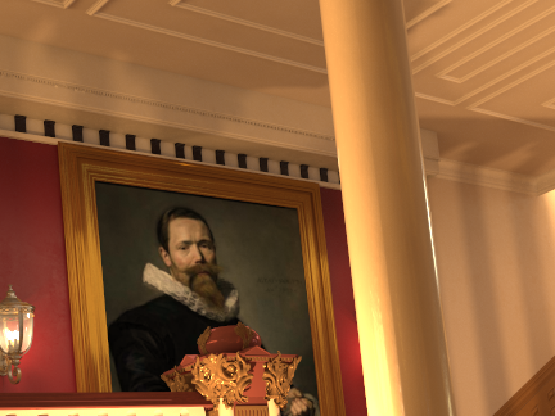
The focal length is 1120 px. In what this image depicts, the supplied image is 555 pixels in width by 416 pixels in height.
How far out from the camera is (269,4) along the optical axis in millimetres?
8882

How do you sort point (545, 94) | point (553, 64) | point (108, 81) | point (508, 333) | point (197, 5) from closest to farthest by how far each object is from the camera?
point (197, 5) → point (108, 81) → point (553, 64) → point (545, 94) → point (508, 333)

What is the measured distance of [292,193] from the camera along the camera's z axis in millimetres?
10639

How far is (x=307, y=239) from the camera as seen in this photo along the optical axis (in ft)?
34.7

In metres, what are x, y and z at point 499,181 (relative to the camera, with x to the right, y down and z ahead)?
(2.52, -0.33, 12.85)

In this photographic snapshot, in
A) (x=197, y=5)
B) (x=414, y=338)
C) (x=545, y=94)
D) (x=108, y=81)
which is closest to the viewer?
(x=414, y=338)

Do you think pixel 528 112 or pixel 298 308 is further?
pixel 528 112

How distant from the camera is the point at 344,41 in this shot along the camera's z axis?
473 centimetres

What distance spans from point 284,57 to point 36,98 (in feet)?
6.50

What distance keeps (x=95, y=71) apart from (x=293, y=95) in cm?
184

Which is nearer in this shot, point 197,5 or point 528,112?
point 197,5

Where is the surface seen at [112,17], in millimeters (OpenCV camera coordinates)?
(-1178, -1360, 8906)

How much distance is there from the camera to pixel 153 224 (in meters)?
9.73

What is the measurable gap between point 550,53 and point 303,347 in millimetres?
3403

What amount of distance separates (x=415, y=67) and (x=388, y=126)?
563 centimetres

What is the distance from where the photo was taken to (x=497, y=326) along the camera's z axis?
12.1m

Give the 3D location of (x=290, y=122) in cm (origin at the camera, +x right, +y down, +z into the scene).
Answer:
(13, -75, 1045)

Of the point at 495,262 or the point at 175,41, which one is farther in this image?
the point at 495,262

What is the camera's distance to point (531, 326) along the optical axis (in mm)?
12450

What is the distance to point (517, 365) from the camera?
39.8 feet

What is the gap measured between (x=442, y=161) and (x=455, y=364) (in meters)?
2.27

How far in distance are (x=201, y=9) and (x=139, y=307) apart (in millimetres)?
2378

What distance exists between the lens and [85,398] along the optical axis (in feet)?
16.3
